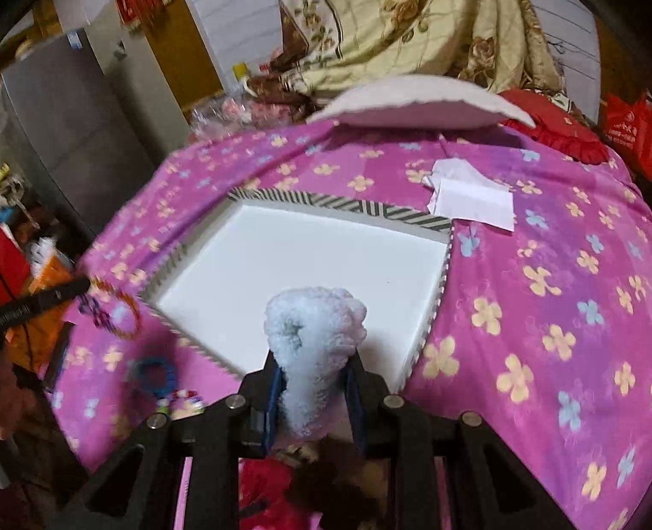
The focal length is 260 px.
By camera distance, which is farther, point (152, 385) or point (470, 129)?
point (470, 129)

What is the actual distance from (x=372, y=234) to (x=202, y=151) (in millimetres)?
693

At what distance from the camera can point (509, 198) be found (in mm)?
268

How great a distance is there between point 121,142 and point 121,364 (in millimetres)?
1355

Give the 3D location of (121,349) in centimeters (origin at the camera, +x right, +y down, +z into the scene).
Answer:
(-29.2, 11.7, 27.4)

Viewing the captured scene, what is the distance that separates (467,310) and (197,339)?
0.284 meters

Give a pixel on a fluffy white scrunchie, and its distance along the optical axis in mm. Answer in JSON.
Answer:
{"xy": [315, 329], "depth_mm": 96}

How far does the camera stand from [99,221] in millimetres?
941

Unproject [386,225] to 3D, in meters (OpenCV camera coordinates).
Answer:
(0.072, -0.048, 0.304)

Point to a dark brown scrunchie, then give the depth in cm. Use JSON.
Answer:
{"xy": [326, 487], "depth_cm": 13.1}

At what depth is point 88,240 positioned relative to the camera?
0.925 meters

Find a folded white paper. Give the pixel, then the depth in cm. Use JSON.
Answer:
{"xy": [470, 197], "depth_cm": 29.2}

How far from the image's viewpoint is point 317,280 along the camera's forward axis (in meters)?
0.279

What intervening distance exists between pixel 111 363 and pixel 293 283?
29.8 cm

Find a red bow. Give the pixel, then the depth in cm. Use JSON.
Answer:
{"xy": [266, 496], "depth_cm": 12.8}

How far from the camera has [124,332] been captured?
0.296 m

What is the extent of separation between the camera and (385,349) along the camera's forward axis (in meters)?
0.214

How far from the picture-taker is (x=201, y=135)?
767 millimetres

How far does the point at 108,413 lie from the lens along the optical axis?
0.208 meters

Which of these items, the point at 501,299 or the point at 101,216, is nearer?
the point at 501,299

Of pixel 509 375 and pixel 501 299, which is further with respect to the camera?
pixel 501 299

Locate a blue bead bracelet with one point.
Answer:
[152, 374]
